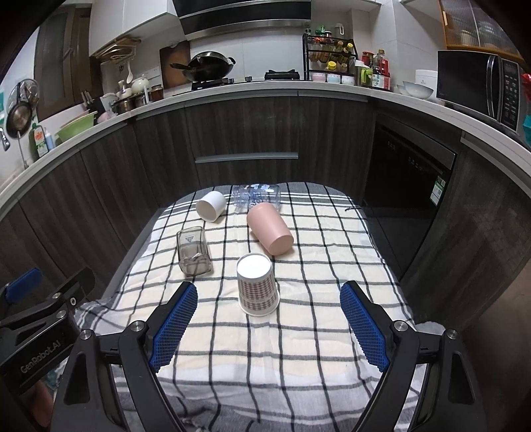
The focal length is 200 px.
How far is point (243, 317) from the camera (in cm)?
32.2
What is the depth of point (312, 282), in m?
0.374
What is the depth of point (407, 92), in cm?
64.8
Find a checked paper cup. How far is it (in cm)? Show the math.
Pixel: (256, 287)
Edges: (237, 286), (275, 282)
Apparent size = sqrt((275 - 237)**2 + (286 - 282)**2) = 38 px
Real size ~ 5.8 cm
Distance from the camera = focal length * real size / apparent size = 200 * 5.8 / 38 = 30.5 cm
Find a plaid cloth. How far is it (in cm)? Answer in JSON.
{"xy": [315, 332], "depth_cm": 29.3}
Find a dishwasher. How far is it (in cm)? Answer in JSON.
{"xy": [408, 172], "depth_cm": 61.9}
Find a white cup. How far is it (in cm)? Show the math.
Pixel: (211, 206)
Edges: (200, 216), (223, 194)
Apparent size = sqrt((223 - 200)**2 + (216 - 194)**2) = 32 px
Real size ~ 8.7 cm
Distance from the camera = focal length * real size / apparent size = 200 * 8.7 / 32 = 54.4 cm
